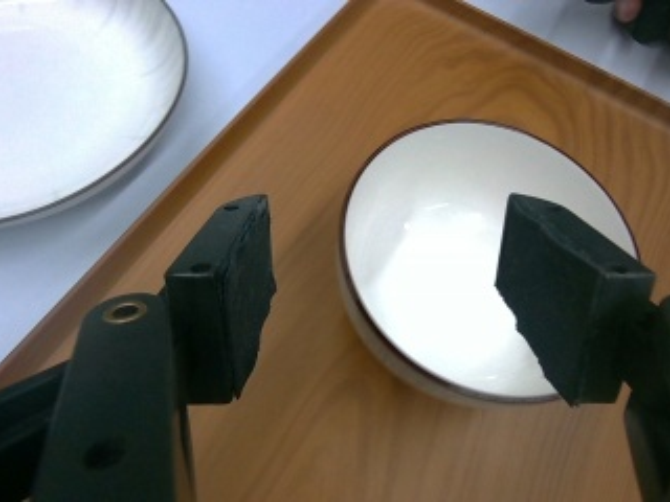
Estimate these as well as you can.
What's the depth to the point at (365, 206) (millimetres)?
187 mm
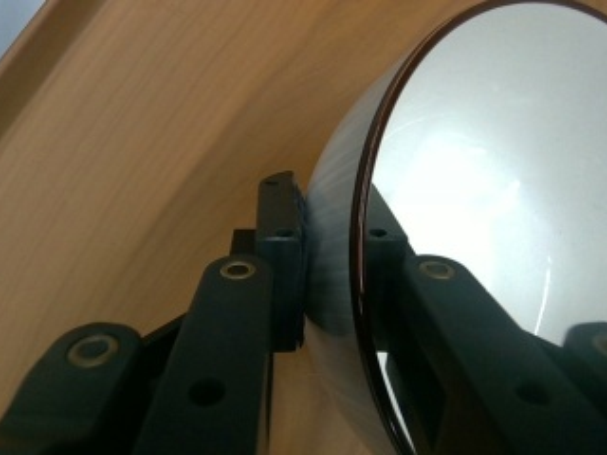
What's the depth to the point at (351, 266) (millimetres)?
77 mm
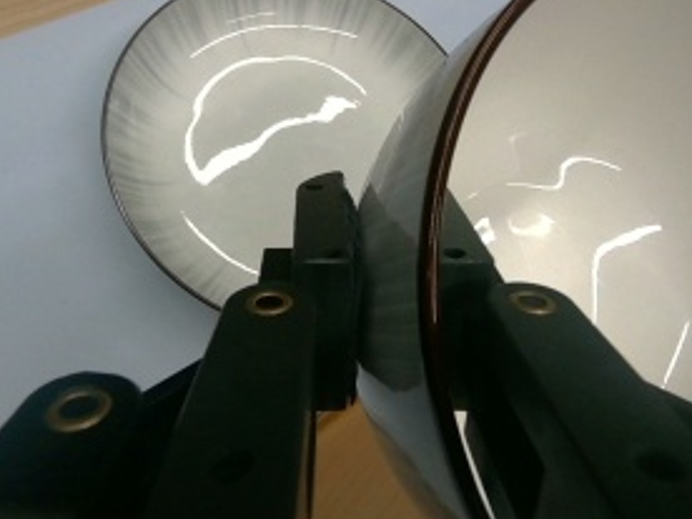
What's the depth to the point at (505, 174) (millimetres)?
143 mm
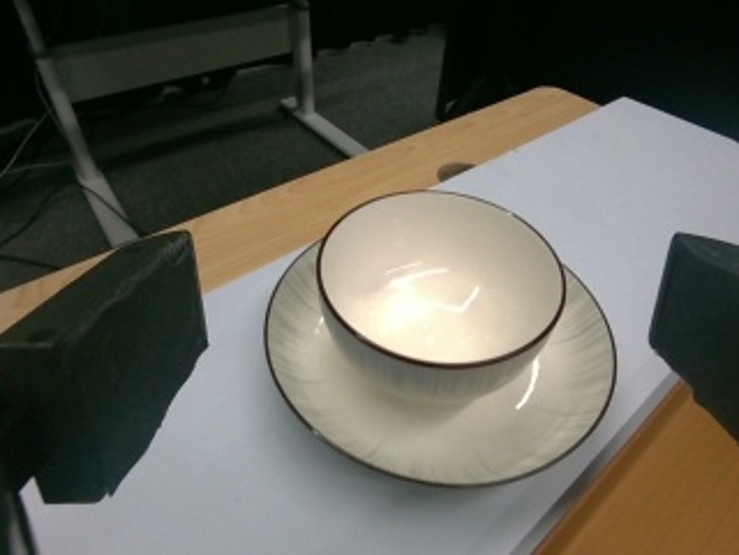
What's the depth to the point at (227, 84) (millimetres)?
1966 mm
